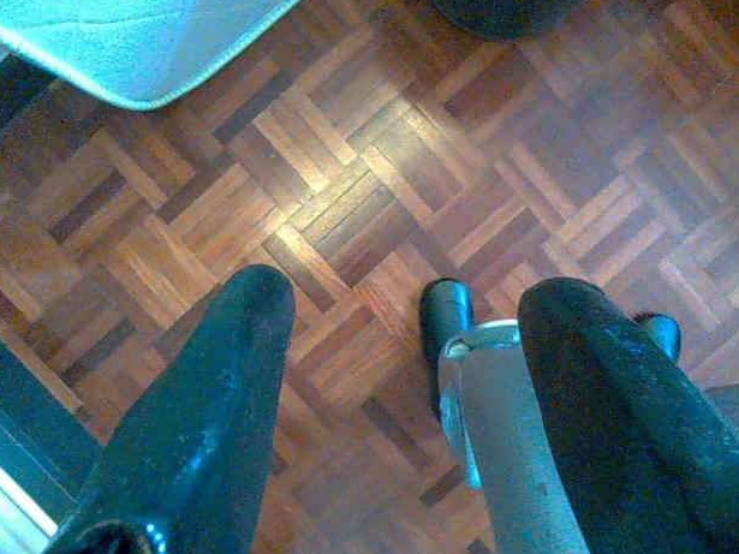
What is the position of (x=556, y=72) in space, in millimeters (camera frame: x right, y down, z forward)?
(247, -270, 633)

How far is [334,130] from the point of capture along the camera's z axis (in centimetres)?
63.8

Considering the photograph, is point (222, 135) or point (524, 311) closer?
point (524, 311)

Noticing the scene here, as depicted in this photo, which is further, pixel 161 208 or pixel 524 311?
pixel 161 208

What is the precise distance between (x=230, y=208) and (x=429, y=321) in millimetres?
303

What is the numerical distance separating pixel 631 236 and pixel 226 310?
2.229 feet

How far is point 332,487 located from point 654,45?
2.414 ft

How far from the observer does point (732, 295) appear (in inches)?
25.45

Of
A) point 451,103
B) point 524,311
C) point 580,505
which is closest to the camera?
point 580,505

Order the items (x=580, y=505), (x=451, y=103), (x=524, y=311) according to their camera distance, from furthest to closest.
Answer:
1. (x=451, y=103)
2. (x=524, y=311)
3. (x=580, y=505)

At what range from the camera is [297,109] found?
0.64 metres

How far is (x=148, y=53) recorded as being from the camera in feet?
1.62

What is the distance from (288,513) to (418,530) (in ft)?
0.59

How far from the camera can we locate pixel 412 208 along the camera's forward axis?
25.34 inches

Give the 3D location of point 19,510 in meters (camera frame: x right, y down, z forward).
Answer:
(-0.397, 0.265, 0.552)

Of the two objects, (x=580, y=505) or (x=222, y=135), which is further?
(x=222, y=135)

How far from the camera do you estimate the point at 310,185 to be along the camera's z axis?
642 mm

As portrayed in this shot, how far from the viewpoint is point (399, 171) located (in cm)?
64.1

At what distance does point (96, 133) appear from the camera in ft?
2.10

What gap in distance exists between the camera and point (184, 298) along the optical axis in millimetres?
655

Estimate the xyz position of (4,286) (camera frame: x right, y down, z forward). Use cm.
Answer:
(-49.8, 1.3, 65.7)

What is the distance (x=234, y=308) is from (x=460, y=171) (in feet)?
1.95

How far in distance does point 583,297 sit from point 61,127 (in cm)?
74.2
